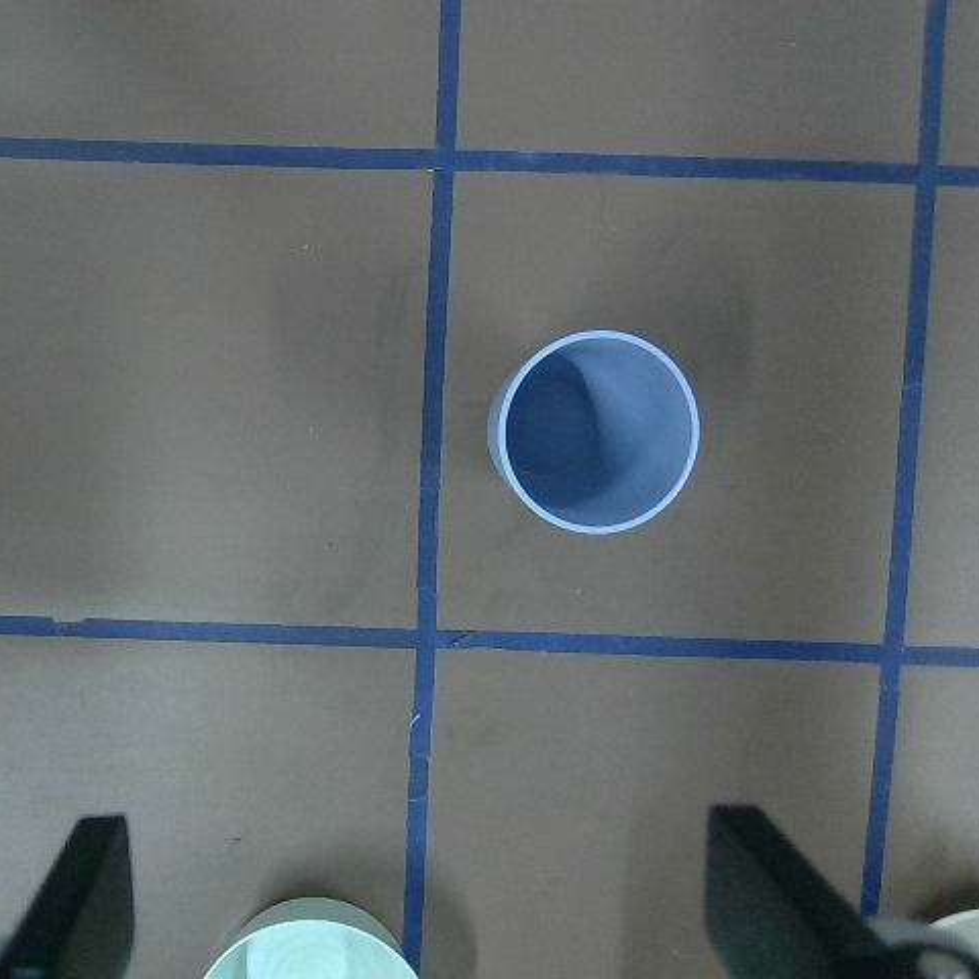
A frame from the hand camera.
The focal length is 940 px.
How far would my fingertips travel in a straight line to get to the green bowl at <313, 943> in mm?
Answer:
roughly 381 mm
